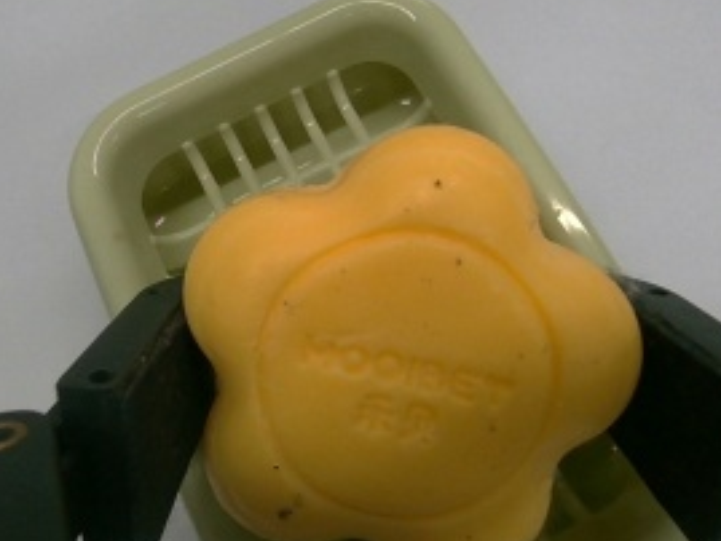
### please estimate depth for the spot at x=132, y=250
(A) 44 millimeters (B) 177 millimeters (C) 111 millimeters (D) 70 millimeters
C

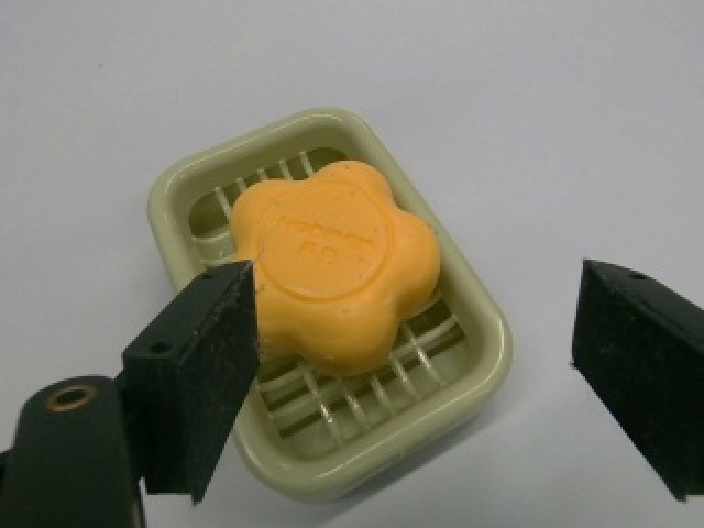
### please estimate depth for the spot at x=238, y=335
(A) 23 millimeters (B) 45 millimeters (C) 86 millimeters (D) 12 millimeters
C

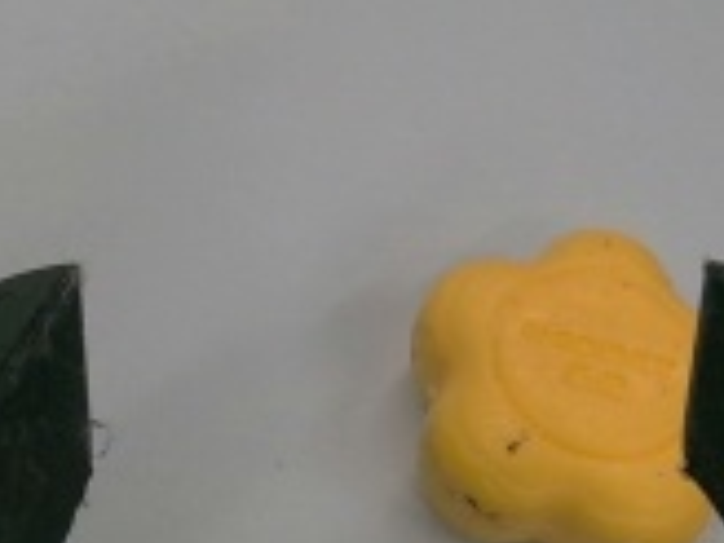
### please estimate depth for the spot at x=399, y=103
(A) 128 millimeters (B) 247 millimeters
B

